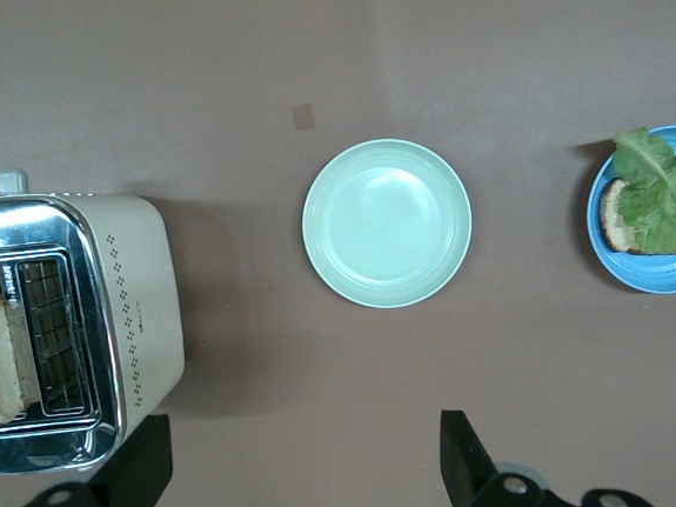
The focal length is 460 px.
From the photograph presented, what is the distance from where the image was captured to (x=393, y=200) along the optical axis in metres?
0.553

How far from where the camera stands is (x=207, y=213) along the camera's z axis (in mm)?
563

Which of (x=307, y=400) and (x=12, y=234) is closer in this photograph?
(x=12, y=234)

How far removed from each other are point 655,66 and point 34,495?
0.963 meters

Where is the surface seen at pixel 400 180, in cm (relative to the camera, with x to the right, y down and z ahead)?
(7.5, -8.8, 54.9)

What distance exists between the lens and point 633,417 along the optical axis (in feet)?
1.947

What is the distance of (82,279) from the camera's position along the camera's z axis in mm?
388

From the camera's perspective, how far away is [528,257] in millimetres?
568

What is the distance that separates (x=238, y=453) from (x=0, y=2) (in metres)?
0.626

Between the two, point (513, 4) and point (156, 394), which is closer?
point (156, 394)

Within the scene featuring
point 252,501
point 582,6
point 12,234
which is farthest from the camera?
point 252,501

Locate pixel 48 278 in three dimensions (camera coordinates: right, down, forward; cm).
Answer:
(-26.8, 2.3, 41.9)

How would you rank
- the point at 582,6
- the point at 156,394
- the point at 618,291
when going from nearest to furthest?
the point at 156,394 < the point at 582,6 < the point at 618,291

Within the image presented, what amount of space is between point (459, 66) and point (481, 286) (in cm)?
26.9

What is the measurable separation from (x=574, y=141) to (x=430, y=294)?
0.837ft

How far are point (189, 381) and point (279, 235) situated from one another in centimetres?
22.4

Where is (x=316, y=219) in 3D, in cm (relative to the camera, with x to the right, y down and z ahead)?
(-2.5, -4.1, 54.7)

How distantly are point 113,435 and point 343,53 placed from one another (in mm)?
473

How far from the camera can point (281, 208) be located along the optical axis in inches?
22.14

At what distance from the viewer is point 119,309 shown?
0.415 meters

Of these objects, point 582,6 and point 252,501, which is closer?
point 582,6

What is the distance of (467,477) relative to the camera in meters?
0.118

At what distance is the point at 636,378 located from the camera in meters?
0.587
